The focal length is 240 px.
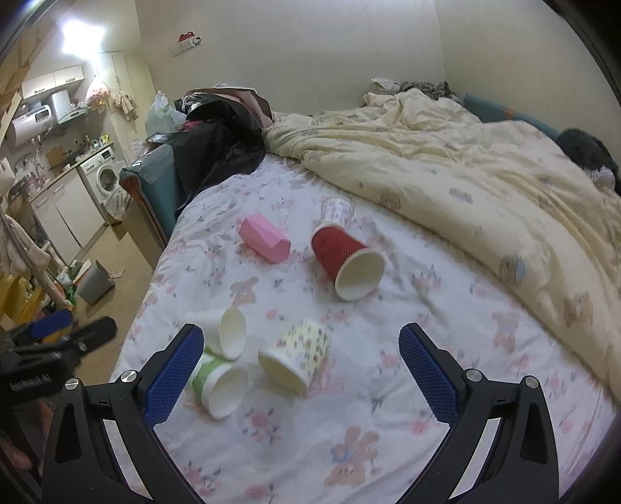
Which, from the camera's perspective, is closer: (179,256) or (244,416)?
(244,416)

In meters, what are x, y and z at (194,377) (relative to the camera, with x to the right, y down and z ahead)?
(-0.122, 0.137, 0.232)

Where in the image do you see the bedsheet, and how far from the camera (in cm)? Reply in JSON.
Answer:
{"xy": [408, 387], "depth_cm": 24.0}

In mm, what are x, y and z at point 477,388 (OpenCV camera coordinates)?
(60, 44, 55)

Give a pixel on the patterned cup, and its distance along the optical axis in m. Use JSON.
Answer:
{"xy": [296, 358], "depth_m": 0.240}

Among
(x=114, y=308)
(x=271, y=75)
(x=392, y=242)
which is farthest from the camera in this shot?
(x=271, y=75)

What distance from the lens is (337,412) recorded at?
0.772ft

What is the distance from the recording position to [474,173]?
1.476 ft

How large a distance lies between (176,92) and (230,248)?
60.26 inches

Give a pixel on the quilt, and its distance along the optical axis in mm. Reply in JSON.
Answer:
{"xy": [465, 174], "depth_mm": 447}

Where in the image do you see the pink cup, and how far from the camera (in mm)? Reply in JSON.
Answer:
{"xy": [266, 239], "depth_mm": 431}

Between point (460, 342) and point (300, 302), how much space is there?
0.816 ft

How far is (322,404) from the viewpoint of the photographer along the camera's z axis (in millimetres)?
245

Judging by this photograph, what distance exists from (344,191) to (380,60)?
1.272 meters

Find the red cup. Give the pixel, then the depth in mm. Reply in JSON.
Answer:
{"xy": [344, 264], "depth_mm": 322}

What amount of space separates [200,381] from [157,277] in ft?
1.003

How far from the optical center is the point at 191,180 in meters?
0.654

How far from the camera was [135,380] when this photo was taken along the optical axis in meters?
0.065

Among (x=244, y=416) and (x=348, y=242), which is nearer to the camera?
(x=244, y=416)

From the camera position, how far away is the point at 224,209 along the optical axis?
602 millimetres

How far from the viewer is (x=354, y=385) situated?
0.845 feet

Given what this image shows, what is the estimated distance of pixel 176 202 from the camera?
0.608m

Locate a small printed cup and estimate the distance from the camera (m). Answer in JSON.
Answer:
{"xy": [336, 209], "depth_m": 0.453}
